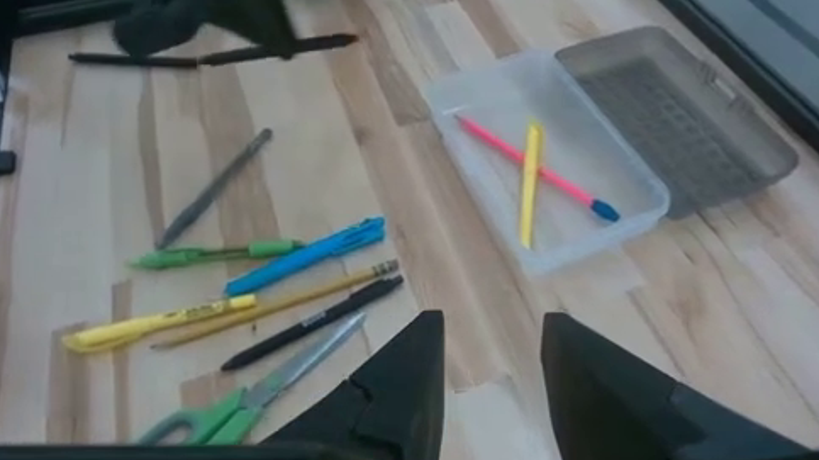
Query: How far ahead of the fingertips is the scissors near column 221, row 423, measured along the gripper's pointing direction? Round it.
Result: 8 inches
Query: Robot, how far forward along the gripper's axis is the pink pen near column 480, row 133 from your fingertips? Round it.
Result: 17 inches
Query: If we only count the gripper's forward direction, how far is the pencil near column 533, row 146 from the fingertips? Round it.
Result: 16 inches
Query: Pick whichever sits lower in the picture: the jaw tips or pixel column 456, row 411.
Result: Pixel column 456, row 411
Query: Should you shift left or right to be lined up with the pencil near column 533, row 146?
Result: Right
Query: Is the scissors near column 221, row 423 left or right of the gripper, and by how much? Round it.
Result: Left: 6 inches
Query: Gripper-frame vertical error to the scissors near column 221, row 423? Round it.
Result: Down: 7 inches
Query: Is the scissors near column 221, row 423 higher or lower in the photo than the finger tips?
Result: Lower
